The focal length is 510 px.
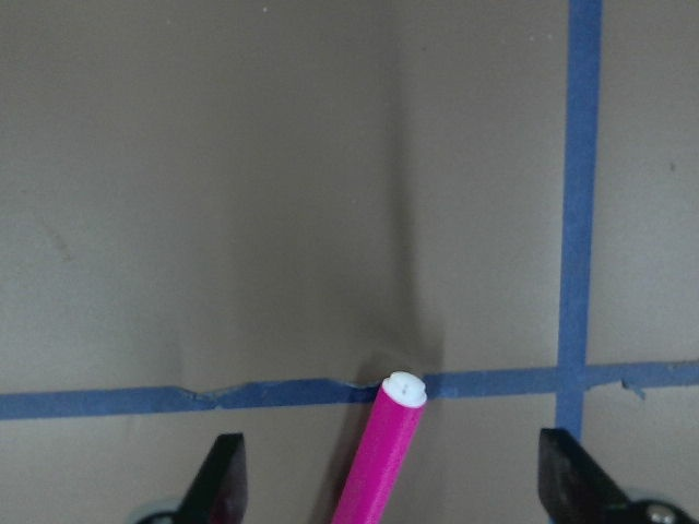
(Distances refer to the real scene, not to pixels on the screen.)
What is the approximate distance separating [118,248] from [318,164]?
70 mm

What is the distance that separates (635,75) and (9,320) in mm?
215

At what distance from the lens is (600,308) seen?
0.173m

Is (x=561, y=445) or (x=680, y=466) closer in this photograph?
(x=561, y=445)

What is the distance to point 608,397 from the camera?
0.181 m

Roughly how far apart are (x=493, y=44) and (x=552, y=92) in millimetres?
23

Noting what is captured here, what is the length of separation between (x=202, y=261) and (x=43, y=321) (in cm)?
5.8

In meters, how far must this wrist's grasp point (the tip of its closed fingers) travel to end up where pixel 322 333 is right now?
0.042

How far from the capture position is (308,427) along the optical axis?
0.592 ft

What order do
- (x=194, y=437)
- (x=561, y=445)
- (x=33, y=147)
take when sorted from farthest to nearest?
1. (x=194, y=437)
2. (x=33, y=147)
3. (x=561, y=445)

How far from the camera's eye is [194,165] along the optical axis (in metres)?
0.158

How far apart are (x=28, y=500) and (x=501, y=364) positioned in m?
0.178

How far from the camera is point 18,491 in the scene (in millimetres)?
184

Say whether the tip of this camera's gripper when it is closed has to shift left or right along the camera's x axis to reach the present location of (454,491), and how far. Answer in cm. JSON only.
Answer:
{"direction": "right", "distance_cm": 2.6}

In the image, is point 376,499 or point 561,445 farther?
point 376,499

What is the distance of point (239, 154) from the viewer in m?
0.157

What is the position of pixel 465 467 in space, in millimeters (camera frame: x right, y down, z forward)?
(42, 75, 186)

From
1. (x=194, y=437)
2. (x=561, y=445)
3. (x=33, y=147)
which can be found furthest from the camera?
(x=194, y=437)

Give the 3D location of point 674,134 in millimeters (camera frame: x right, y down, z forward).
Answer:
(101, -40, 159)

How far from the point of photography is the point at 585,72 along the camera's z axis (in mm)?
154

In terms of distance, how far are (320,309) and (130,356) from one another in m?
0.067

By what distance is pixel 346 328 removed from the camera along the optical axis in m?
0.172

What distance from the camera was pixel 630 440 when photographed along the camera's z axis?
7.32 inches

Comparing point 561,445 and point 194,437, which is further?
point 194,437

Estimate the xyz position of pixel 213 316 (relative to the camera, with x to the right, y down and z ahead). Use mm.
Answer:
(-46, 18, 170)

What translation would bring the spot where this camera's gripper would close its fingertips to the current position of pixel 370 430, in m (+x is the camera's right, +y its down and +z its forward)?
(-0.005, -0.001, 0.012)

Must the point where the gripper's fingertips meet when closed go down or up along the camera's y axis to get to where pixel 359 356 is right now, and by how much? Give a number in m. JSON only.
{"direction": "up", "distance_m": 0.025}
